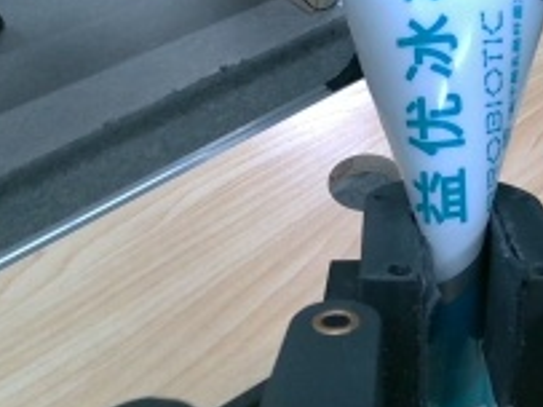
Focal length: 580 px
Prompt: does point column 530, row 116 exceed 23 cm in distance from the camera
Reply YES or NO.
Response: YES

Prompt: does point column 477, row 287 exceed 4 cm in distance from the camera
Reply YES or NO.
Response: YES

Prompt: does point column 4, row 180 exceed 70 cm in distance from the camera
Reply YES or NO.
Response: YES

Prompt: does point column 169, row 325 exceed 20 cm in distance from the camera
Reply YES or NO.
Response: YES

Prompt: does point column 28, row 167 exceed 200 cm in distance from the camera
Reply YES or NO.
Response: NO

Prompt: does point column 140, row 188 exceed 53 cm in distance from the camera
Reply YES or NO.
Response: YES

